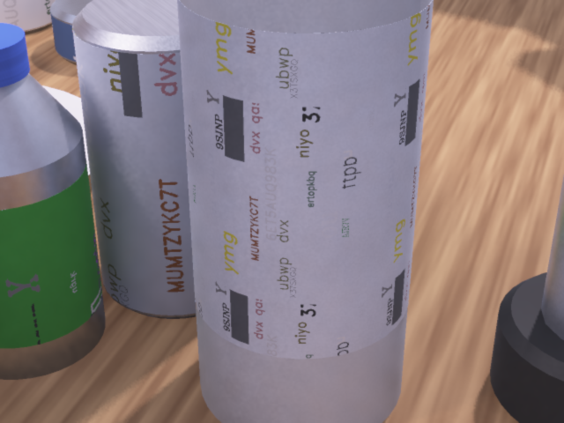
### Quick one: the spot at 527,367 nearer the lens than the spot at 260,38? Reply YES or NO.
NO

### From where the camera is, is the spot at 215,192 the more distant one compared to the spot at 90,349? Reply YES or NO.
NO

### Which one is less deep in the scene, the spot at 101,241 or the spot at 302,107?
the spot at 302,107

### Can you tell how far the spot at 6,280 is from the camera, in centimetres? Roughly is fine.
33cm

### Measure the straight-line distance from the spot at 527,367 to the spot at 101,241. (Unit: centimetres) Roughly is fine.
17cm

